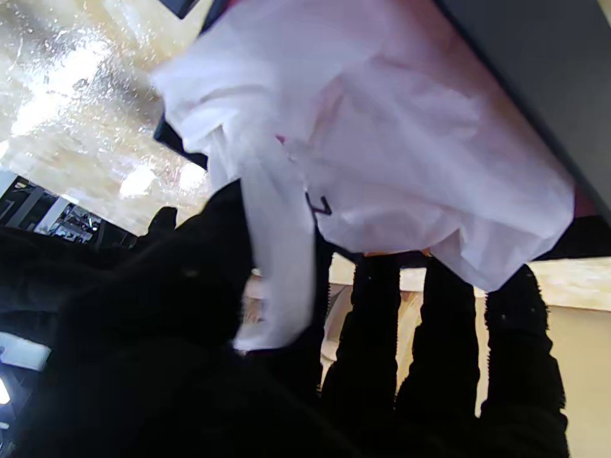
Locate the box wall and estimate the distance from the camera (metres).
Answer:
(547,82), 0.076 metres

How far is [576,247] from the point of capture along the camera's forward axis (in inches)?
4.41

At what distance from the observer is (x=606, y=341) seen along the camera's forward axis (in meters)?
0.301

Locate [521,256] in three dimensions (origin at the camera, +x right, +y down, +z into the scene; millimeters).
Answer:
(59, 7, 89)

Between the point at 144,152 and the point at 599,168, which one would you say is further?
the point at 144,152

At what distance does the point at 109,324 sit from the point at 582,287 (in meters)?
0.341

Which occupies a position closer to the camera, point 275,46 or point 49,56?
point 275,46

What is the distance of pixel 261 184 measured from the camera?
0.083 meters

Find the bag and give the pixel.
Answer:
(394, 127)

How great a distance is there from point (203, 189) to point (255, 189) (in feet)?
1.087

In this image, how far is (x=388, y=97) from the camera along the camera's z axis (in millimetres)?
76

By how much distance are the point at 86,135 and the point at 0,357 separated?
531.4 centimetres

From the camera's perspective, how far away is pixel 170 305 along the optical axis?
6.3 centimetres

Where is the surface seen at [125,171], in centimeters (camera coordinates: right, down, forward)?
(-21.7, -7.0, 44.6)

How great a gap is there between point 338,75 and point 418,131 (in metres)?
0.022

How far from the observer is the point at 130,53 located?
0.777ft

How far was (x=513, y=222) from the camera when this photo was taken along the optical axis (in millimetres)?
85

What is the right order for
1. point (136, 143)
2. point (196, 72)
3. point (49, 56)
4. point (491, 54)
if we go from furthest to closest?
point (136, 143) > point (49, 56) > point (196, 72) > point (491, 54)

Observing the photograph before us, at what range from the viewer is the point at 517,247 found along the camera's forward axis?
88mm
